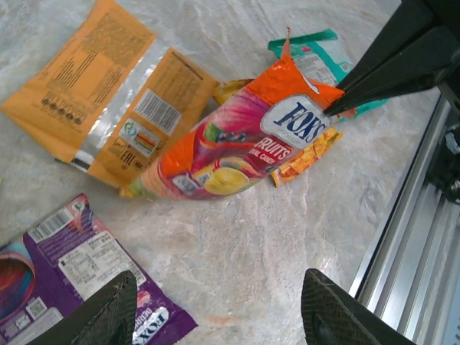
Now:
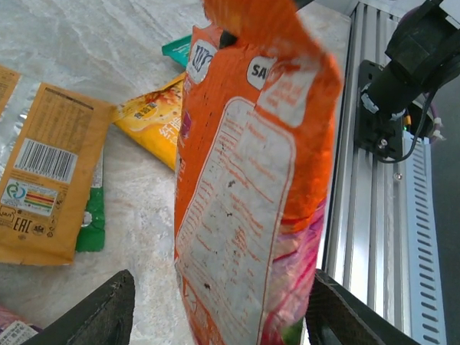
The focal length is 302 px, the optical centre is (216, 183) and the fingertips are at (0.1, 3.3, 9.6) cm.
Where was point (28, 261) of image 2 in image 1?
[122, 188]
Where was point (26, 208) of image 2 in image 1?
[134, 145]
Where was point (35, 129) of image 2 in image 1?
[156, 83]
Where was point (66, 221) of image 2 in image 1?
[159, 165]
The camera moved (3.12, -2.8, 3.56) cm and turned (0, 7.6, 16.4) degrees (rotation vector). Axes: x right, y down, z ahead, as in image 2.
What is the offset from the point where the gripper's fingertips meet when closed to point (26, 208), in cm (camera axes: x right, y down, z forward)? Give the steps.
In image 1: (134, 145)
Lens distortion: small
Corrected for the turn = (134, 145) rotated by (0, -7.6, -16.4) degrees = (82, 175)
Shift in x = 82 − 26 = 56 px
Pixels from centre = 82 − 216 = -134 px
Depth = (focal length × move right − pixels from centre × move ahead) / shift = (302 × 3.12 − (-134) × 3.56) / 56 = (942.24 − (-477.04)) / 56 = 1419.28 / 56 = 25.3 cm
Right of the camera ≈ -16.1 cm
Down from the camera ≈ 2.1 cm
From the fingertips = (right, down, depth) − fingertips = (-16.1, 2.1, 25.3) − (0.1, 3.3, 9.6) = (-16.2, -1.2, 15.7) cm
If I closed now, would that point be between the fingertips? no
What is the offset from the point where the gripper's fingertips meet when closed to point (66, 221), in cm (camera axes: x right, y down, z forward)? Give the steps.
In image 1: (159, 165)
Lens distortion: small
Corrected for the turn = (159, 165) rotated by (0, -7.6, -16.4) degrees = (114, 188)
Shift in x = 114 − 66 = 48 px
Pixels from centre = 114 − 216 = -102 px
Depth = (focal length × move right − pixels from centre × move ahead) / shift = (302 × 3.12 − (-102) × 3.56) / 48 = (942.24 − (-363.12)) / 48 = 1305.36 / 48 = 27.2 cm
Right of the camera = (x − centre x) × depth / focal length = (66 − 216) × 27.2 / 302 = -13.5 cm
Down from the camera = (y − centre y) × depth / focal length = (221 − 183) × 27.2 / 302 = 3.4 cm
From the fingertips = (right, down, depth) − fingertips = (-13.5, 3.4, 27.2) − (0.1, 3.3, 9.6) = (-13.6, 0.1, 17.6) cm
If I closed now, would that point be between the fingertips? no
